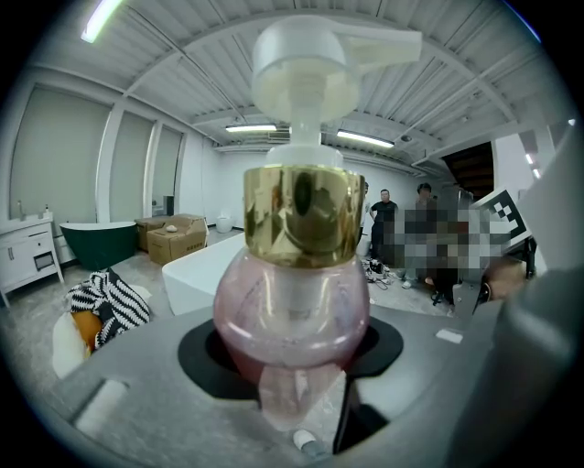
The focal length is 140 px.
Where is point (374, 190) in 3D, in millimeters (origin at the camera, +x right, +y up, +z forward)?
(2456, 1297, 3638)

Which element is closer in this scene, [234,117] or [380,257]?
[234,117]

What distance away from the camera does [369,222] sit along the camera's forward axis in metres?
3.786

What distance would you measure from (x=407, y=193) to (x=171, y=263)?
5410mm

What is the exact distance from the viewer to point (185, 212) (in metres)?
3.090

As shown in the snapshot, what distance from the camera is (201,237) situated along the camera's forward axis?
82.52 inches

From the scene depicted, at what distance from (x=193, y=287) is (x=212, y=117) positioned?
3.419 meters

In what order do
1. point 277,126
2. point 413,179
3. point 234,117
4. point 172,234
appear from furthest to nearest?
point 413,179 > point 277,126 > point 234,117 > point 172,234

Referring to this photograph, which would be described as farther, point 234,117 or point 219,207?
point 219,207

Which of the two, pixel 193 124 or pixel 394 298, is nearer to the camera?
pixel 394 298

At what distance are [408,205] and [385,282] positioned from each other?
10.172ft

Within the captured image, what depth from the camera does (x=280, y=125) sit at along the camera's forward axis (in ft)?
8.920

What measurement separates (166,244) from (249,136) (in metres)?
3.611

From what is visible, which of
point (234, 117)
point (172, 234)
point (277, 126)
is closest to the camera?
point (172, 234)

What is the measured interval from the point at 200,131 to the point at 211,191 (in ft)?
6.008

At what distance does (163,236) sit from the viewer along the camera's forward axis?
1469 mm

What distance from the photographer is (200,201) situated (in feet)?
11.696

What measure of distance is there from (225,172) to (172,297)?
4436mm

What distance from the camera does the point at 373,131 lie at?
2.375m

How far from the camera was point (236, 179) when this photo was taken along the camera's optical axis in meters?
4.090

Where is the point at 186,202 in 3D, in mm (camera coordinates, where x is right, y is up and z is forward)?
(-2774, 808, 3066)

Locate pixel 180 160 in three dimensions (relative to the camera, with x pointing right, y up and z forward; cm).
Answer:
(-274.4, 179.7, 261.5)

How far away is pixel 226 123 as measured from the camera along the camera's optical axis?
105.37 inches
